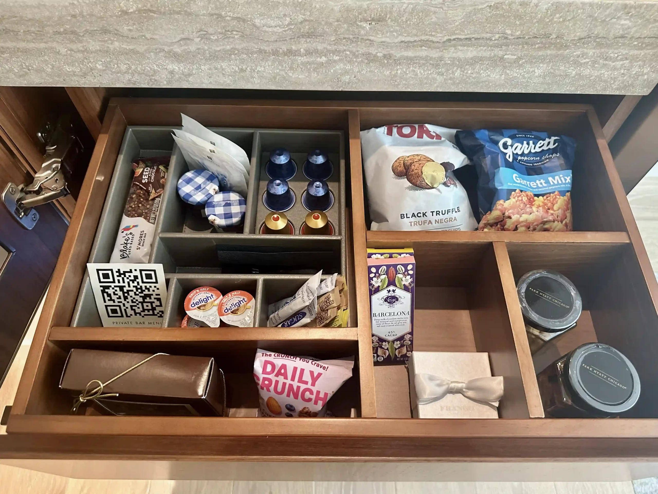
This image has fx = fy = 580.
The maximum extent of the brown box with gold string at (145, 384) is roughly 158 millimeters.
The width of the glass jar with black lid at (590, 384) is 72 millimeters.
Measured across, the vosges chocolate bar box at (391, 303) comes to 46 millimeters.
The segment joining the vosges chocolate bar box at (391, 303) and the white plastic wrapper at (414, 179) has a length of 148 millimeters.
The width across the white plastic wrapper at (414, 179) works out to 128 millimeters.
